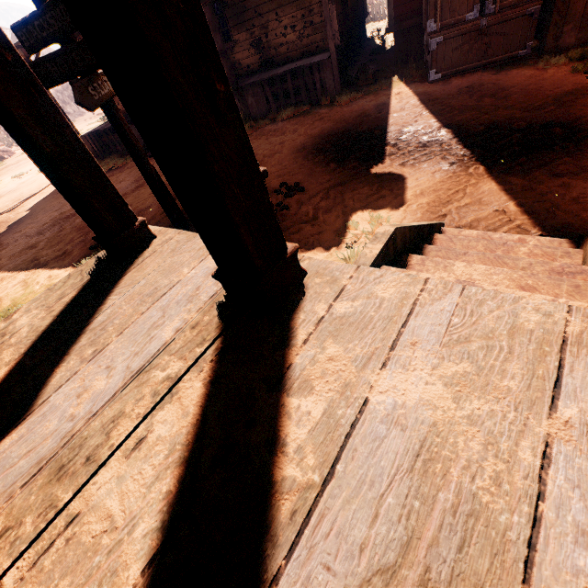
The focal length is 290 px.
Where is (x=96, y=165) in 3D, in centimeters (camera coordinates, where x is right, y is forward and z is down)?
(-148, 221, -96)

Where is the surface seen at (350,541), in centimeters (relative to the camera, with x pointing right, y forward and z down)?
(16, 82, 69)

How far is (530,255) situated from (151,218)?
6042 millimetres

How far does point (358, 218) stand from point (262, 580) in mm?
3563

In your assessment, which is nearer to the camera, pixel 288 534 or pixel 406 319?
pixel 288 534

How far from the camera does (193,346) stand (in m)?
1.54

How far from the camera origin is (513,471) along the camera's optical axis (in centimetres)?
83

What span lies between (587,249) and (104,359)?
3170 millimetres

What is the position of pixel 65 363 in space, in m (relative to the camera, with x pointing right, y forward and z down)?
(-1.35, 1.74, 0.41)

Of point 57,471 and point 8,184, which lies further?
point 8,184

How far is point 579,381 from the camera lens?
3.10 ft

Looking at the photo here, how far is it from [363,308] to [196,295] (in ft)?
3.46

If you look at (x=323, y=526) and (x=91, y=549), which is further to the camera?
(x=91, y=549)

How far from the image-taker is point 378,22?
19500 mm

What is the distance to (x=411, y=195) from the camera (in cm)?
383

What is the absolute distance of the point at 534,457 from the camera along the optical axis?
842 mm

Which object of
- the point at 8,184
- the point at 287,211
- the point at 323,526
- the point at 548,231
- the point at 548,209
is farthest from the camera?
the point at 8,184

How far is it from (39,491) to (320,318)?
4.51 feet

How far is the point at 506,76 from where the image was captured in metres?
5.95

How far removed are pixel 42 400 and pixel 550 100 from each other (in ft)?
23.7

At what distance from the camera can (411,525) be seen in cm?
81

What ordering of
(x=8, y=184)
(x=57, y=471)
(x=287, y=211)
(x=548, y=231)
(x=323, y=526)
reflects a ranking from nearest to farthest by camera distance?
(x=323, y=526) → (x=57, y=471) → (x=548, y=231) → (x=287, y=211) → (x=8, y=184)

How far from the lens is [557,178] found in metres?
3.28
